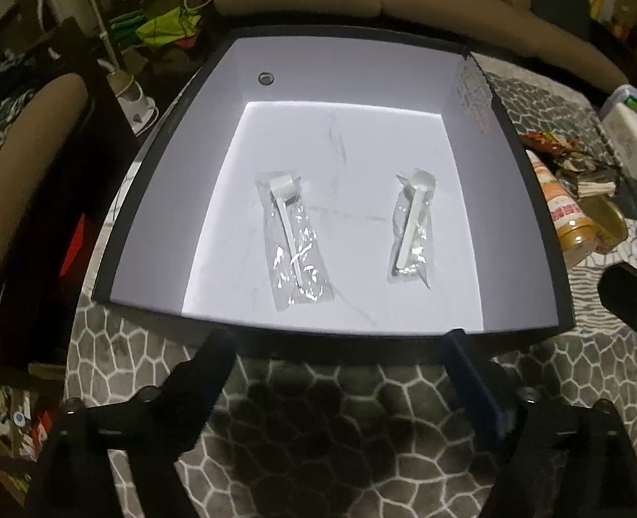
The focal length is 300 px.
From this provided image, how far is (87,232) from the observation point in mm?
690

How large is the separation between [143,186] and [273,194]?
0.419ft

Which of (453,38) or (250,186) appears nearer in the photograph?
(250,186)

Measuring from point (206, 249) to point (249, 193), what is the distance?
0.075m

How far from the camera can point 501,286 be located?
217mm

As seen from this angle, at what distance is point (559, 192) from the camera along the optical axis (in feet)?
0.757

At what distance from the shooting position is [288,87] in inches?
13.87

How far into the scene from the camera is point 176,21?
0.870 m

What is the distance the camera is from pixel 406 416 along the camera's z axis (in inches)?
8.46

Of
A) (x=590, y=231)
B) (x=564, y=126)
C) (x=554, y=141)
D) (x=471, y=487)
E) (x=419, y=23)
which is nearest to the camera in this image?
(x=471, y=487)

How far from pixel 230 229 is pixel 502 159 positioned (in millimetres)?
262

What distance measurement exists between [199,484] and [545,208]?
347 mm

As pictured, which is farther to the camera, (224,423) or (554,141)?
(554,141)

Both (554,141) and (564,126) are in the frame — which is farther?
(564,126)

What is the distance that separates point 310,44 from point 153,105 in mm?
1065

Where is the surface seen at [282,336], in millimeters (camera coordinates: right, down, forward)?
(-17, 37, 140)

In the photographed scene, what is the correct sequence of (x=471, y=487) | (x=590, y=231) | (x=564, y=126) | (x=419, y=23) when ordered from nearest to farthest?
(x=471, y=487) → (x=590, y=231) → (x=564, y=126) → (x=419, y=23)

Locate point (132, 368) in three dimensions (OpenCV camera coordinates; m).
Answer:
(-0.176, 0.103, 0.231)

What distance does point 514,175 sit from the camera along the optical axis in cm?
19.7

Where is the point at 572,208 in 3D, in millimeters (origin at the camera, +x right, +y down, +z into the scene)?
(249, -48, 215)

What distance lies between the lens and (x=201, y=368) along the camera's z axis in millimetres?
88

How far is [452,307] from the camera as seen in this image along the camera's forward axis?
0.253 meters

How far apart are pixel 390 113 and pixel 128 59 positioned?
1528 millimetres
